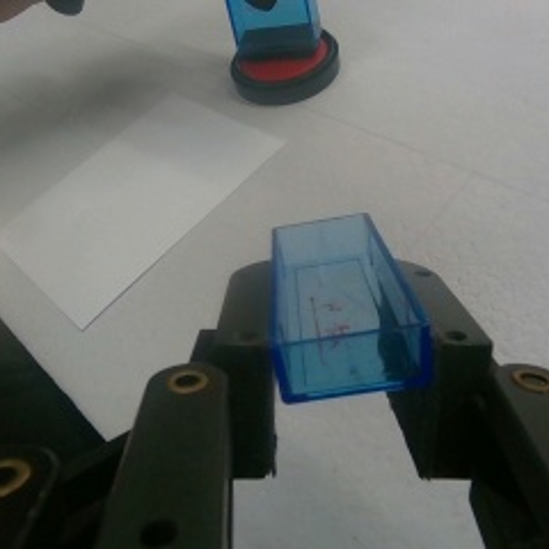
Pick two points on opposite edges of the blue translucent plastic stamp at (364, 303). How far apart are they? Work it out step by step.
True size ≈ 2.4 cm
Edges: (272, 315), (415, 297)
Size in pixels = √((415 - 272)² + (315 - 297)²) = 144 px
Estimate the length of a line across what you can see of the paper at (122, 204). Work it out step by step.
True size ≈ 14.3 cm
Edges: (37, 284), (218, 115)
Size in pixels = √((218 - 37)² + (284 - 115)²) = 248 px
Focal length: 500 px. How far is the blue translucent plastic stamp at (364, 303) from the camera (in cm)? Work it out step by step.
Depth = focal length · true size / size in pixels = 500 · 2.4 / 144 = 8.3 cm
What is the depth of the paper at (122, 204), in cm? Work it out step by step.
Depth = focal length · true size / size in pixels = 500 · 14.3 / 248 = 28.8 cm
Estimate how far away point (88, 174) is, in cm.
30.0
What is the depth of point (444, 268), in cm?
21.2
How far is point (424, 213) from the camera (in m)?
0.231
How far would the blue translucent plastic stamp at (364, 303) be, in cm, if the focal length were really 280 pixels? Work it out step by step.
Depth = focal length · true size / size in pixels = 280 · 2.4 / 144 = 4.7 cm
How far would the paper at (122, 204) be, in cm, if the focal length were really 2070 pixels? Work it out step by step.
Depth = focal length · true size / size in pixels = 2070 · 14.3 / 248 = 119.4 cm
